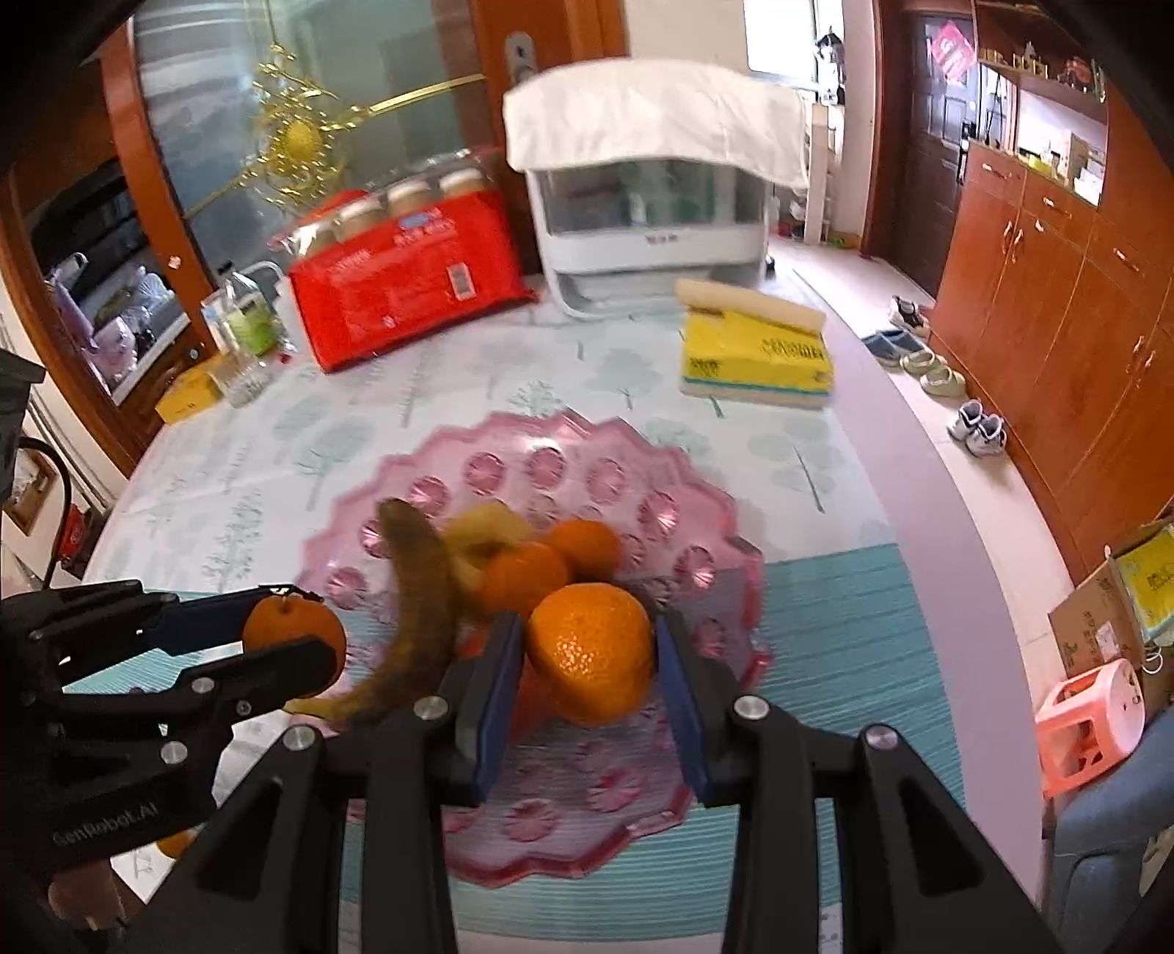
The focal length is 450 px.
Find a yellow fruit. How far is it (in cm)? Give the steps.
Location: (588, 637)
Endpoints: (541, 678), (649, 623)
Size in the image = √((649 - 541)² + (678 - 623)²) = 121 px
True size ≈ 3.1 cm
Depth = focal length × true size / size in the image = 450 × 3.1 / 121 = 11.5 cm
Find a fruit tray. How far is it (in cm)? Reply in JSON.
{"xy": [577, 793], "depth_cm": 17.9}
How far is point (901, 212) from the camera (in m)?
1.86
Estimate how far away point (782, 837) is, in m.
0.05
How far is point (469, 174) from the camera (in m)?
0.42
